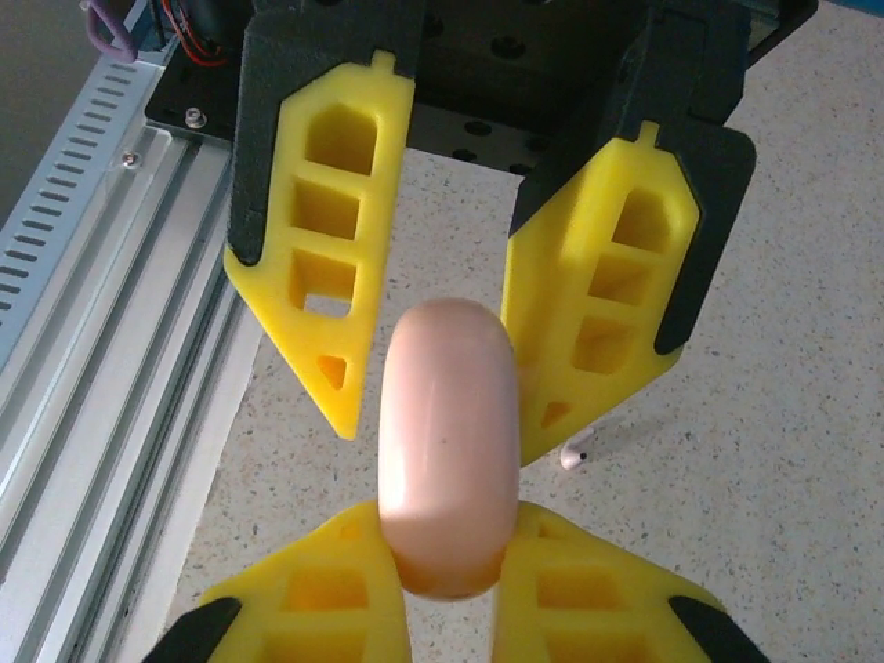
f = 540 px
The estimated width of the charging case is 0.020 meters.
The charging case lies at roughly 0.074 meters from the camera.
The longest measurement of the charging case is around 0.043 meters.
